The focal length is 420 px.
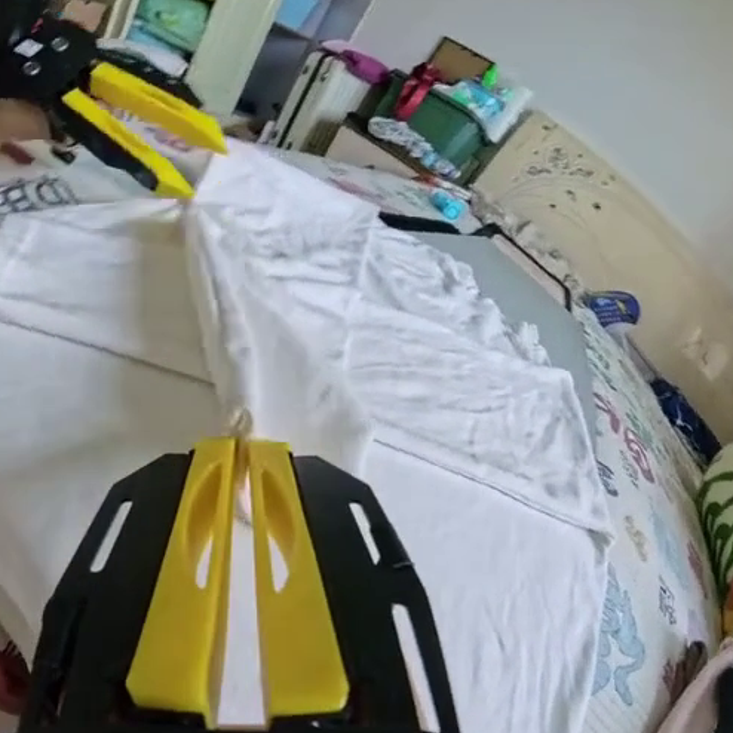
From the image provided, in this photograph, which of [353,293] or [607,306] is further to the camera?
[607,306]

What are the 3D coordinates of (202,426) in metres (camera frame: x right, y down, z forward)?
(-0.097, 0.034, 0.234)

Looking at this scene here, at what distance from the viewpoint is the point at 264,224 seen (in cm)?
49.9

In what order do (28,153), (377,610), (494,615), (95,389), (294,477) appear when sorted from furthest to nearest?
(28,153) > (494,615) > (95,389) > (294,477) > (377,610)

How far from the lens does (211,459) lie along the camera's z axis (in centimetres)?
10.2

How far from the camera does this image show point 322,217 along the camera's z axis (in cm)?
62.4

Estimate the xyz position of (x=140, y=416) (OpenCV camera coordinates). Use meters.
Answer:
(-0.128, 0.025, 0.213)

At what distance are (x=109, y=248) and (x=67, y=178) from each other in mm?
197

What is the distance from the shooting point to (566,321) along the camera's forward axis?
1456mm

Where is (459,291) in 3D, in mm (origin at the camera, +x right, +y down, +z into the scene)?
(159, -128, 725)

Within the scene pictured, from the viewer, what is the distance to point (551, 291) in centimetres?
175.9

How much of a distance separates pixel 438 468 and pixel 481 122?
2513 mm

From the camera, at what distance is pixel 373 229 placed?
0.723m

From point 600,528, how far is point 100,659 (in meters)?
0.519

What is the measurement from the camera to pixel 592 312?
7.473 feet

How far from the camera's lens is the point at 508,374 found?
58.2cm

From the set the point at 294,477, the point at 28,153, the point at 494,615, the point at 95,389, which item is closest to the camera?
the point at 294,477

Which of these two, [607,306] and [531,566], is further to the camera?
[607,306]

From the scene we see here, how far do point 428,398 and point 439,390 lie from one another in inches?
1.14

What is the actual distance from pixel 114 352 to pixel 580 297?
235.1 cm

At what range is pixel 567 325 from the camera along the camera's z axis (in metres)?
1.391

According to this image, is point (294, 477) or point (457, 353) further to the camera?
point (457, 353)

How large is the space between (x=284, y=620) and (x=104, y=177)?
0.559 meters
